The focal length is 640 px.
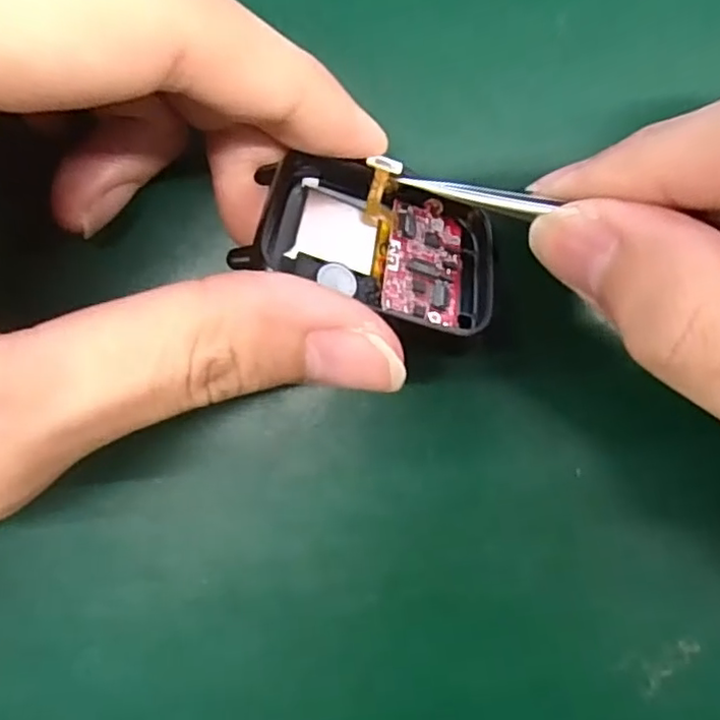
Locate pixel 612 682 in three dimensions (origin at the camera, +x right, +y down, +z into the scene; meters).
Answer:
(0.053, 0.068, 0.135)

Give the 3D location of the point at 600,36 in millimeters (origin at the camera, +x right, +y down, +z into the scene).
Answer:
(50, -67, 132)

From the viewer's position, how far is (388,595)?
0.136m

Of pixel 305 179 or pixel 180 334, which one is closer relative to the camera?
pixel 180 334

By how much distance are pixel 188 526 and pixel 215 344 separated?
5.8cm

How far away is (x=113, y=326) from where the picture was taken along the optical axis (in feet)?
0.300

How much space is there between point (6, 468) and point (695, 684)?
138 millimetres

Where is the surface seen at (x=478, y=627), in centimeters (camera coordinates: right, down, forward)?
(2.5, 5.7, 13.6)

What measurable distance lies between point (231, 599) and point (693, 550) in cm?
9.7

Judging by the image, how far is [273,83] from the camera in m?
0.100

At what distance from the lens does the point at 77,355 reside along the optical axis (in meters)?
0.090

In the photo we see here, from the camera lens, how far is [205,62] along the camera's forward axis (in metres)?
0.091

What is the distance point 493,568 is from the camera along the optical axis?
0.448 feet

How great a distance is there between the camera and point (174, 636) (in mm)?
137

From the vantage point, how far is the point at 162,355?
9.2cm

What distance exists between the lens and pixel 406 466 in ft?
0.447

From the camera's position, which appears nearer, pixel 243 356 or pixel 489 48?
pixel 243 356

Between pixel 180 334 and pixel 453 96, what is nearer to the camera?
pixel 180 334

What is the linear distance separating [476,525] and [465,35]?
0.103 metres

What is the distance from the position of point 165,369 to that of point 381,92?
0.250 ft

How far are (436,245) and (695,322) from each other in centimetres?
4.9
